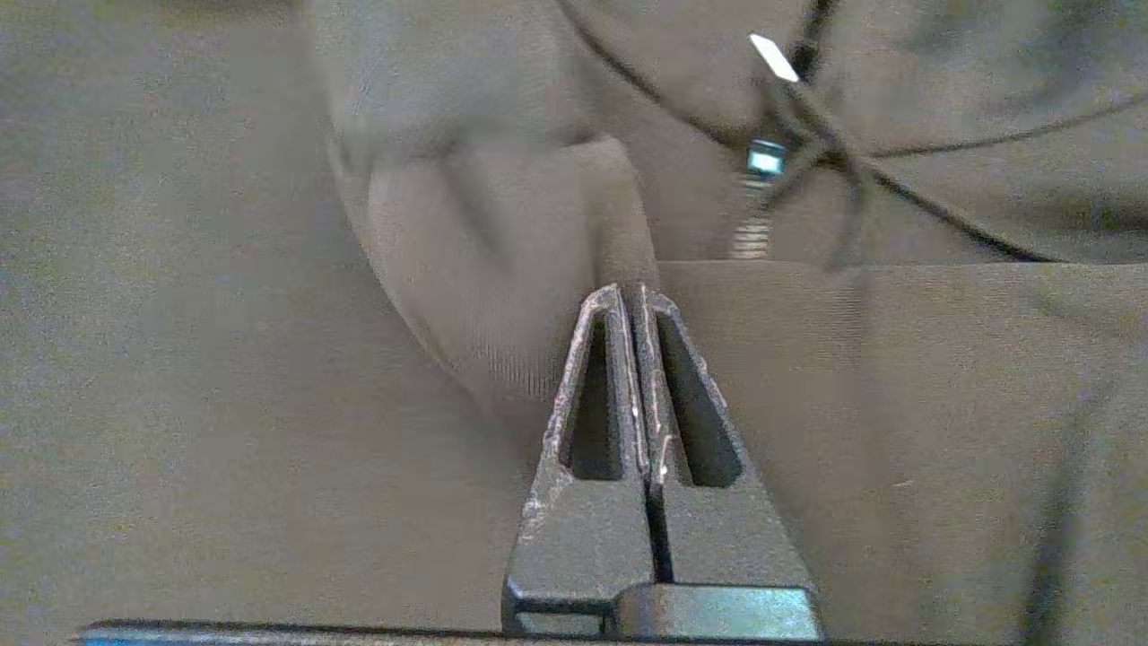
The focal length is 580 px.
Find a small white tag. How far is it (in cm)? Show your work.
Pixel: (771, 56)
Endpoints: (755, 33), (792, 83)
Apparent size = √((792 − 755)² + (83 − 33)²) = 62 px
Actual size ≈ 2.4 cm
Distance from the camera = focal length × actual size ÷ apparent size = 580 × 2.4 ÷ 62 = 22.5 cm
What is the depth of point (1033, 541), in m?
0.179
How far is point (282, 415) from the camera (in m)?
0.186
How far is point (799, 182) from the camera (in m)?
0.212
